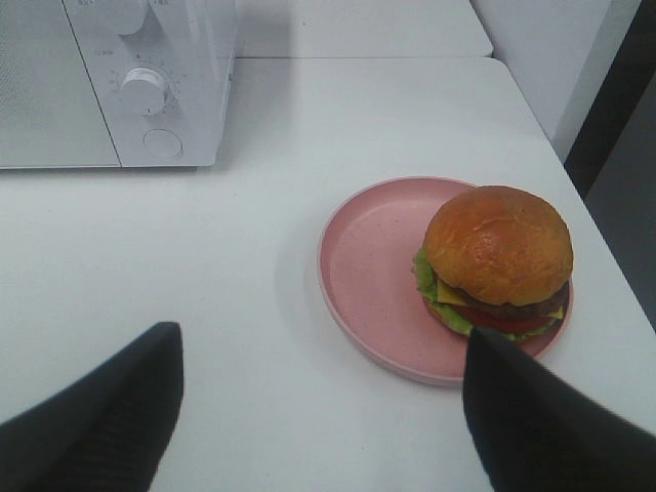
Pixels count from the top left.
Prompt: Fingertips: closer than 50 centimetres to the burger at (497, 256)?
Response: Yes

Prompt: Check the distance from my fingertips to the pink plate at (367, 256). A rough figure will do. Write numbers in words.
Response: Thirty-four centimetres

